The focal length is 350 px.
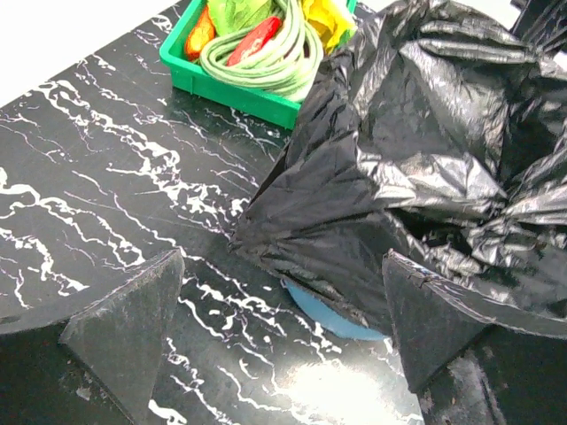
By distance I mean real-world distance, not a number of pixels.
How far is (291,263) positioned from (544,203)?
15.9cm

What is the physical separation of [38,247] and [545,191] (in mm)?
461

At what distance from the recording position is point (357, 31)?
22.8 centimetres

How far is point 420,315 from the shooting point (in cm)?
10.5

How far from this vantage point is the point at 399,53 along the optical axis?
0.260 metres

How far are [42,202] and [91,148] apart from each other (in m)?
0.091

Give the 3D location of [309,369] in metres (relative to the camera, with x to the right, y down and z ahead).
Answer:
(0.029, 0.178, 0.397)

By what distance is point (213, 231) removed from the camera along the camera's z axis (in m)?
0.439

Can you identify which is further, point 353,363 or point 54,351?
point 353,363

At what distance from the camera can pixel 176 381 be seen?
0.359 meters

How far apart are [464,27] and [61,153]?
46.0 centimetres

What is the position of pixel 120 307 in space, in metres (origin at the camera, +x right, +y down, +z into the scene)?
(-0.044, 0.025, 0.093)

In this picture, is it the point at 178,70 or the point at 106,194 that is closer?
the point at 106,194

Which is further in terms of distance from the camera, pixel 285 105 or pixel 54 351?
pixel 285 105

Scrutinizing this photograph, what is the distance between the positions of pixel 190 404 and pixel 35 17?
0.484m

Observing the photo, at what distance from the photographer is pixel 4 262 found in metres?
0.366

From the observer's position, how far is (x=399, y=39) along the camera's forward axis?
25.9 centimetres

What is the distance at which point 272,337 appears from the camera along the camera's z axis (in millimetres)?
402

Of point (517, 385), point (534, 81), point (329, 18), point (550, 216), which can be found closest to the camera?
point (517, 385)

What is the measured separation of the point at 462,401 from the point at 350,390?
0.353 m

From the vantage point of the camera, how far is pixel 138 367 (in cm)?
10.4

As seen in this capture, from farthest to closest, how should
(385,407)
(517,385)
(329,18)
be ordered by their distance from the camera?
(329,18) > (385,407) > (517,385)

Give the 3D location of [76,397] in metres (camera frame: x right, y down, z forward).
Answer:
(-0.047, 0.041, 0.077)
